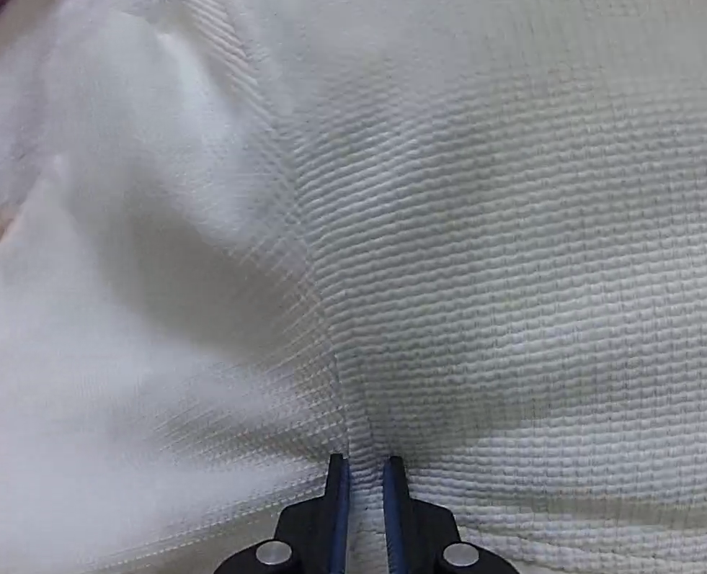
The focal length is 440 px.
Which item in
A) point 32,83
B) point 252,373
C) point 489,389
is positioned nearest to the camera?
point 489,389

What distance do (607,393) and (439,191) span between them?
0.05m

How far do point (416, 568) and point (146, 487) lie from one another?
0.11 meters

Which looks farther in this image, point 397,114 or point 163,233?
point 163,233

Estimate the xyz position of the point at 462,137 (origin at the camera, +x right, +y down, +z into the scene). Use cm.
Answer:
(2.2, -3.2, 8.7)

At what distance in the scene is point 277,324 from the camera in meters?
0.11

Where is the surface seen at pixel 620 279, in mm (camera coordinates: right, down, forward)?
(52, -3, 76)

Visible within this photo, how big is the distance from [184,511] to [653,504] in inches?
5.39

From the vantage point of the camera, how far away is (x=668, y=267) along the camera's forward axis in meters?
0.07

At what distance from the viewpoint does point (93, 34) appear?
168mm

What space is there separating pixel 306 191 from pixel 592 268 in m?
0.07

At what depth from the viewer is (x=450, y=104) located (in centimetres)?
8.7

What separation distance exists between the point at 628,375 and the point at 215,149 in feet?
0.38

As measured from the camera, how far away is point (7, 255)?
20.1 cm

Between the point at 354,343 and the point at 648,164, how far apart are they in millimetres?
77

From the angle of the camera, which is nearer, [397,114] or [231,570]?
[231,570]

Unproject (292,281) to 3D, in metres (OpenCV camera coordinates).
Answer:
(-0.015, -0.002, 0.109)

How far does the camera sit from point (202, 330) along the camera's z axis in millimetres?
125

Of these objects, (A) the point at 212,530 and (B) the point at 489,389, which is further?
(A) the point at 212,530

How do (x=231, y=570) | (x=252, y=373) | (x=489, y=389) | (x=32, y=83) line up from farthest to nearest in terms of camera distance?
(x=32, y=83) → (x=252, y=373) → (x=489, y=389) → (x=231, y=570)

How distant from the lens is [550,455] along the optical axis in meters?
0.08

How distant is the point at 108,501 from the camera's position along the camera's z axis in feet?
0.47

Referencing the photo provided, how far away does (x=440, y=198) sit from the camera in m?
0.09
